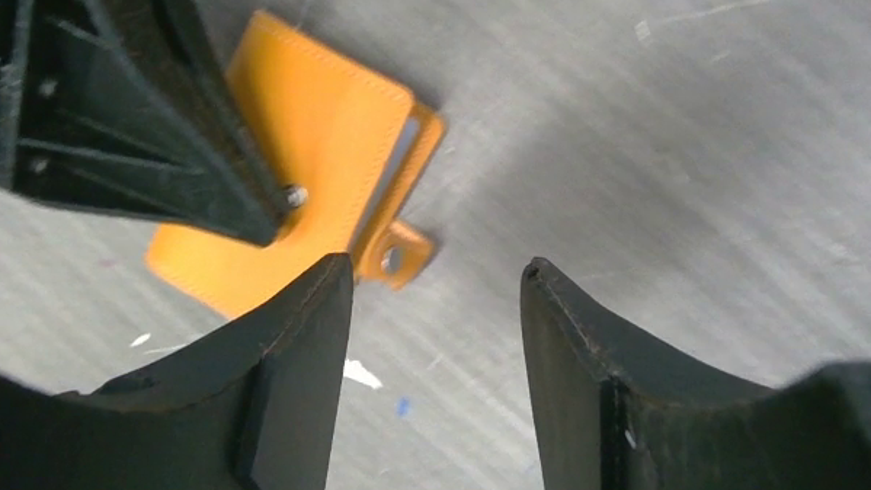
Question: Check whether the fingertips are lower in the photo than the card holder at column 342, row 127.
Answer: yes

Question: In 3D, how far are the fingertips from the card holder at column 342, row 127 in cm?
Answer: 8.0

